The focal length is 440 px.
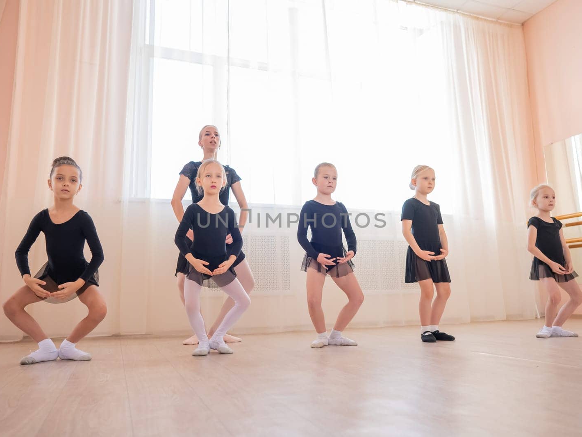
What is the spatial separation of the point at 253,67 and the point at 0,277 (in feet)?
7.90

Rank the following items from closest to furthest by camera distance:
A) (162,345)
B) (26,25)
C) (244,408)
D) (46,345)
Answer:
1. (244,408)
2. (46,345)
3. (162,345)
4. (26,25)

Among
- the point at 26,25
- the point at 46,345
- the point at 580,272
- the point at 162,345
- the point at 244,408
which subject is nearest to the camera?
the point at 244,408

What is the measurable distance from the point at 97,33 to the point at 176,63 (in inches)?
23.2

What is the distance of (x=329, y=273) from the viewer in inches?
93.4

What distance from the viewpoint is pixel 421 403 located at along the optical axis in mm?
1025

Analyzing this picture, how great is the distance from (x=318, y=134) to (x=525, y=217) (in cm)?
237

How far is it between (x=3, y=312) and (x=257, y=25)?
2.88 metres

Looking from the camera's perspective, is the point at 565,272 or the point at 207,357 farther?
the point at 565,272

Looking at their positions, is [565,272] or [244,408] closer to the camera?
[244,408]

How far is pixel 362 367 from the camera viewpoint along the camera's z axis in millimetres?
1568

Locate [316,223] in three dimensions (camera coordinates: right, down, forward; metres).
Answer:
(0.14, 0.02, 2.44)

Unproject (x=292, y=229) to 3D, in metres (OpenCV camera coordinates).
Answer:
(0.01, 0.09, 3.50)

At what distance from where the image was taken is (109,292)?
3.00m

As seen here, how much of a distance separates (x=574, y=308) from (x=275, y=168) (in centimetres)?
225

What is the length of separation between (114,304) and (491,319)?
3.21 m

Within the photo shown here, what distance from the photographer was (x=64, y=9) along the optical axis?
127 inches

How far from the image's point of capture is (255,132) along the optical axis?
3.54 metres

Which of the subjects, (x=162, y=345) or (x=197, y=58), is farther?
(x=197, y=58)

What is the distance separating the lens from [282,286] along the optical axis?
3.37 meters

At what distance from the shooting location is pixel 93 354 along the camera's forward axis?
211 centimetres

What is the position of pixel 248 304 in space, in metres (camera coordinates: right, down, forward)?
(-0.21, 0.42, 2.13)

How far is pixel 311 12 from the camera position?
3992 mm
